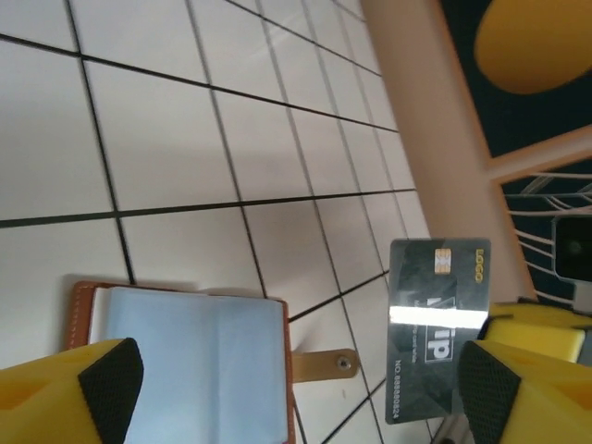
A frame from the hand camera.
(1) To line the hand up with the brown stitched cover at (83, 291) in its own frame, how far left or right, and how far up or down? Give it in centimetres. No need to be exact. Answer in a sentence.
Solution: To line the gripper up with the brown stitched cover at (83, 291) in its own frame, it should move 11 cm to the left and 4 cm down.
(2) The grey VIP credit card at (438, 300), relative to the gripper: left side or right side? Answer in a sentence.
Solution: Aligning the TCP with the grey VIP credit card at (438, 300) requires a shift to the right.
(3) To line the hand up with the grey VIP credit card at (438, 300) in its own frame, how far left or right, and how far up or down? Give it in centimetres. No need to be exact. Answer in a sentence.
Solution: The alignment correction needed for the grey VIP credit card at (438, 300) in gripper coordinates is 6 cm to the right and 3 cm down.
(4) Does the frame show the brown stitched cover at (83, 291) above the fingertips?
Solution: Yes.
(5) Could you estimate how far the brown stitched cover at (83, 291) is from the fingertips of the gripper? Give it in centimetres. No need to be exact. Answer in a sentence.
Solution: Measured from the fingertips, the brown stitched cover at (83, 291) is 14 cm away.
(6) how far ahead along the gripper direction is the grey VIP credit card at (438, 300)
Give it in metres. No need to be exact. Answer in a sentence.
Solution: The approach-axis offset between the TCP and the grey VIP credit card at (438, 300) is 0.07 m.
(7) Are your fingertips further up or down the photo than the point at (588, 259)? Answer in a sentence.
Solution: The fingertips are further down in the photo.
